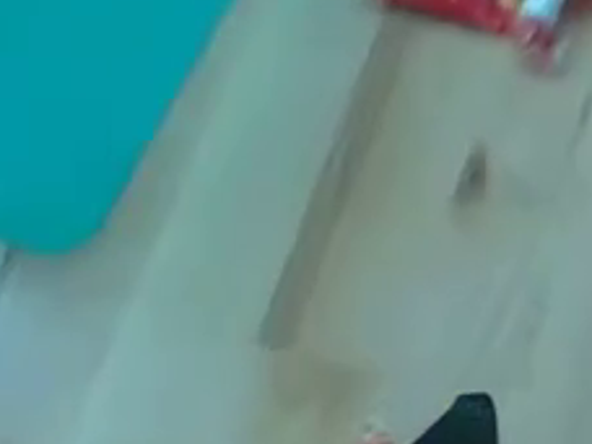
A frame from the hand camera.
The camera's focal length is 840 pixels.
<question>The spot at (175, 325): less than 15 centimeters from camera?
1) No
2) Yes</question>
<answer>1) No</answer>
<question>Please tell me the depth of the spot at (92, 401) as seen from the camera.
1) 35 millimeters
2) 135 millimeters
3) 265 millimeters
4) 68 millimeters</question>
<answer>3) 265 millimeters</answer>
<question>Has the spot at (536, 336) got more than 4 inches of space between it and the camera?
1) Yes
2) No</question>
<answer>1) Yes</answer>
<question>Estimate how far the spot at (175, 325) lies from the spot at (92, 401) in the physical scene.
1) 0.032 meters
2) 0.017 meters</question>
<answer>1) 0.032 meters</answer>
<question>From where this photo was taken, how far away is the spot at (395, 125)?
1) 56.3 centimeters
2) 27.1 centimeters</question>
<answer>2) 27.1 centimeters</answer>
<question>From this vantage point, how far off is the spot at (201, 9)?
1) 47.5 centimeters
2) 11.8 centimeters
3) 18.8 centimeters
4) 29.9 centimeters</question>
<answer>4) 29.9 centimeters</answer>
